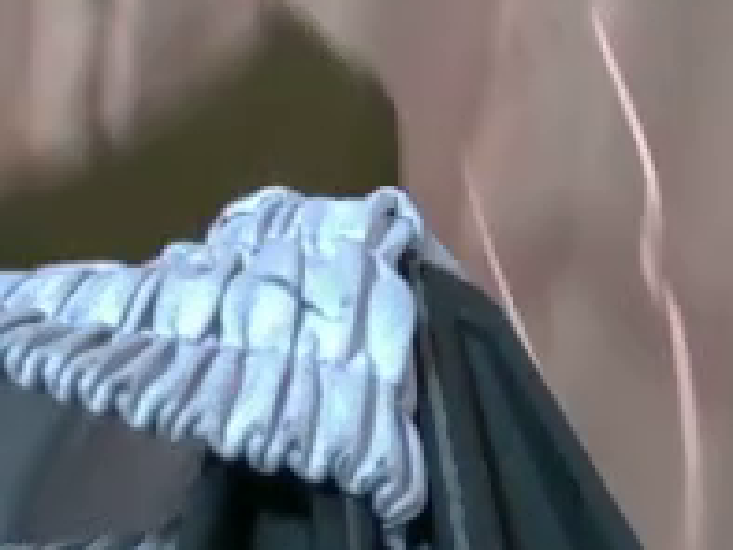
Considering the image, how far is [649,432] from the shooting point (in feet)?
2.717

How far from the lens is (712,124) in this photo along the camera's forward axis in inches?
29.48

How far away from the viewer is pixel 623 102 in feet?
2.490

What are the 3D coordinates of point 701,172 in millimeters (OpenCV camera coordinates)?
(205, -62, 762)

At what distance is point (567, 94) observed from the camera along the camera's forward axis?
767 millimetres

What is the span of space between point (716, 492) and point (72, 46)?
0.539 meters

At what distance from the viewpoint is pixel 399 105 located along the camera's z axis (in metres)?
0.799

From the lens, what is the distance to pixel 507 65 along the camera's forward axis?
76.9cm

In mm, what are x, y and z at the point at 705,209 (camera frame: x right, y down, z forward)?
(209, -39, 768)

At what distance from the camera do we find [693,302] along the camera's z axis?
790 millimetres

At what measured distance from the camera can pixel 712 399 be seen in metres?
0.809

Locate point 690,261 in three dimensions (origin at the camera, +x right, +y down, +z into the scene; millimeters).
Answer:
(204, -7, 781)

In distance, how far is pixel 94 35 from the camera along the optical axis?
0.838 m

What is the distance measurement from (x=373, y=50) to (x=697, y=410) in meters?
0.319
